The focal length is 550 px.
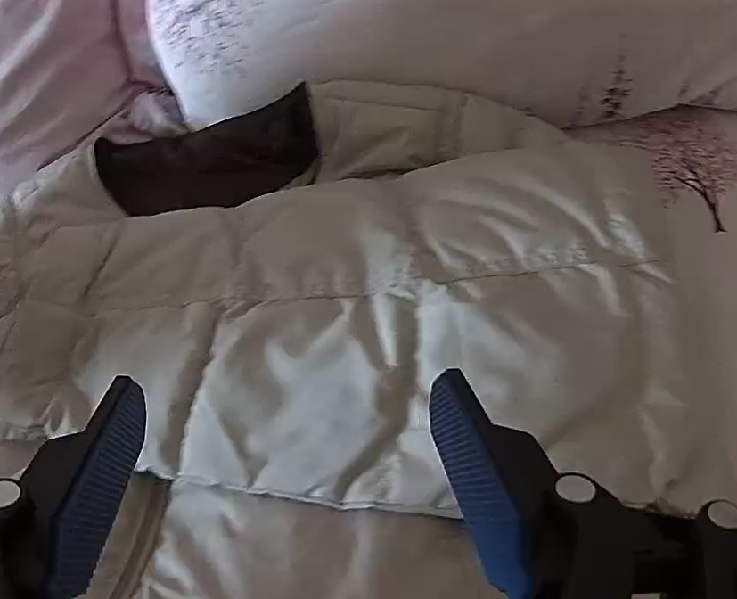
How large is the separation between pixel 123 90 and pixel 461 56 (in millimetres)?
269

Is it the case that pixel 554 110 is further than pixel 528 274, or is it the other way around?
pixel 554 110

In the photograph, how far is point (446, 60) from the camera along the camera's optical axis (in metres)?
0.296

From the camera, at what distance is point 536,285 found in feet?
0.733

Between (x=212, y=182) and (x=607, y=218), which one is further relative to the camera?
(x=212, y=182)

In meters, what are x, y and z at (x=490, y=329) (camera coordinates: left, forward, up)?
(-0.048, 0.215, -0.012)

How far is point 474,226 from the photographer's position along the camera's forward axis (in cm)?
24.6

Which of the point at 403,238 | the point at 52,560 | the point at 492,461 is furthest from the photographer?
the point at 403,238

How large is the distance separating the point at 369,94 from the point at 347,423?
0.630 feet

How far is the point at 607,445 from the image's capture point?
0.631 ft

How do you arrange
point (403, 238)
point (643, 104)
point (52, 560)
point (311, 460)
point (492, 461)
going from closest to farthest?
point (52, 560) < point (492, 461) < point (311, 460) < point (403, 238) < point (643, 104)

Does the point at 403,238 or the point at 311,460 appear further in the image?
the point at 403,238

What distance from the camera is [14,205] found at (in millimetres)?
364

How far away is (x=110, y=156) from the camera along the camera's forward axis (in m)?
0.371

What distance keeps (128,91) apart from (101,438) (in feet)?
1.269

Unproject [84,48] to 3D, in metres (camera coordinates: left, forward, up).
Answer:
(0.216, 0.352, 0.193)

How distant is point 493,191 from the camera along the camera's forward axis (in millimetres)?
256

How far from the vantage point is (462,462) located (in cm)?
9.9

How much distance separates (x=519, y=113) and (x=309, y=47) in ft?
0.435

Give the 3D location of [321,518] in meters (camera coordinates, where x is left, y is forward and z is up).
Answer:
(0.015, 0.195, -0.082)

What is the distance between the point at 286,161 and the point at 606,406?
0.778 ft

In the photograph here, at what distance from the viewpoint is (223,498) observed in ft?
0.698

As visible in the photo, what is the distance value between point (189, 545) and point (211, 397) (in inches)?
2.45
